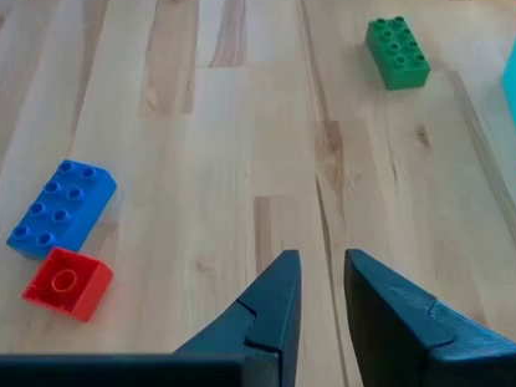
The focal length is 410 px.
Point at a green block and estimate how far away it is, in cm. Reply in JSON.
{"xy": [403, 67], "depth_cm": 31.2}
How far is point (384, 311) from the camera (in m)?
0.07
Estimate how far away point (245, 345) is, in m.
0.06
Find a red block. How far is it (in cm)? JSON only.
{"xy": [66, 288], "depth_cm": 22.3}
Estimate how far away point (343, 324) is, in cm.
23.0
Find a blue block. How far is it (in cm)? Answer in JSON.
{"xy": [61, 217], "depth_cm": 24.0}
